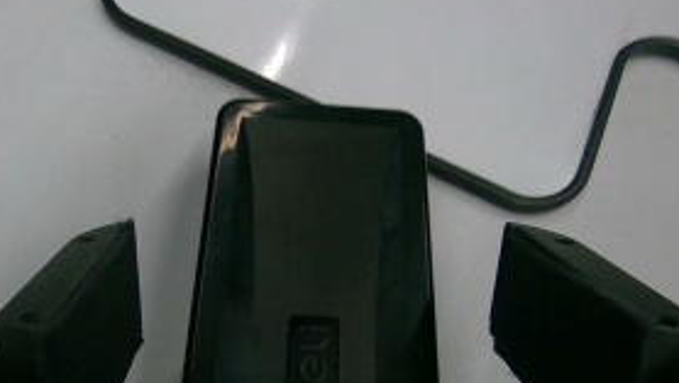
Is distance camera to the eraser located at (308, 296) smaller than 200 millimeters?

yes

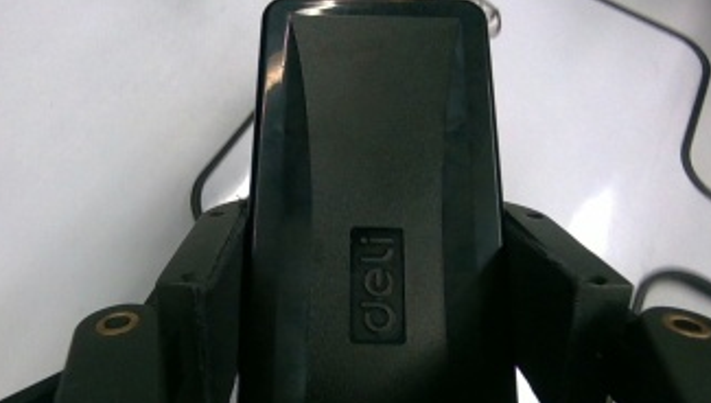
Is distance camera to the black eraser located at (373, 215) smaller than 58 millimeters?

no

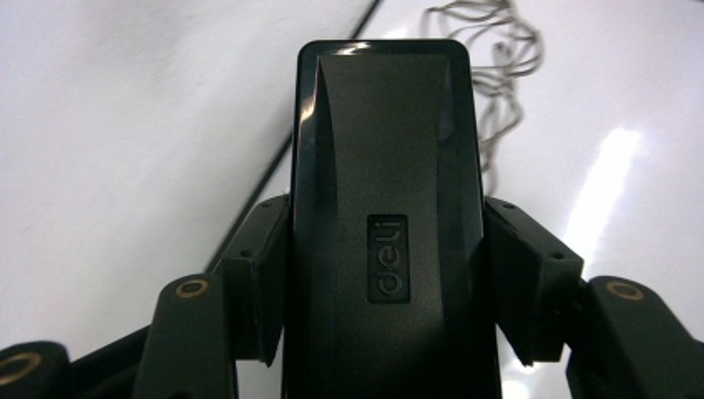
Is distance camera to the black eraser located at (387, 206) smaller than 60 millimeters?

no

